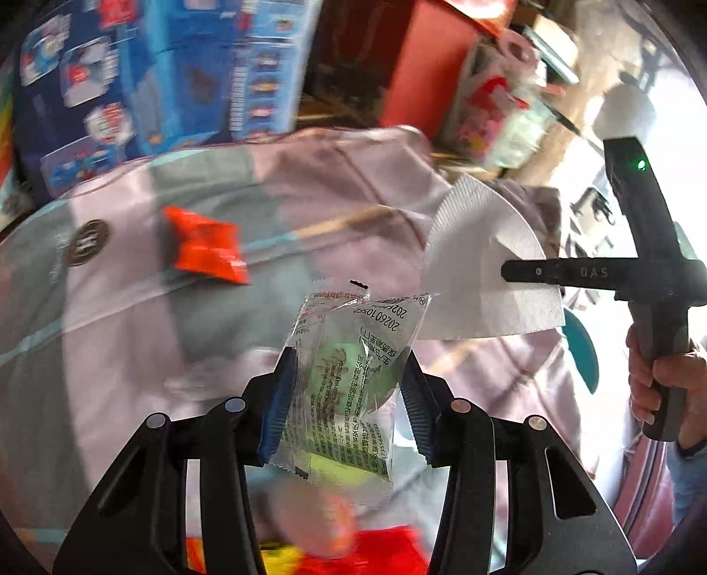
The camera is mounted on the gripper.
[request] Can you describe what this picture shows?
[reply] A black gripper holds a clear printed packet over a checked cloth, with an orange-red wrapped item and a white sheet of tissue nearby, while a hand on the right grips a black device.
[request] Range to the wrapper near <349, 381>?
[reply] 0.105 meters
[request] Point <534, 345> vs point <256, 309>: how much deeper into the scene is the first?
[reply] 0.047 meters
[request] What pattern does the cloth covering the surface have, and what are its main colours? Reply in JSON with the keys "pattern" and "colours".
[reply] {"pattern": "checked", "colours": ["pink", "grey"]}
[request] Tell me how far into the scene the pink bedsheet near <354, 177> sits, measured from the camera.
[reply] 0.385 meters
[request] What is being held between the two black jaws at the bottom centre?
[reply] A clear plastic packet with printed text
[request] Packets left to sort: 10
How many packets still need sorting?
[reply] 10 packets
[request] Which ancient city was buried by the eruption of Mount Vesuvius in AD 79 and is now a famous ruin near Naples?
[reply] Pompeii was buried by the eruption of Mount Vesuvius in AD 79.
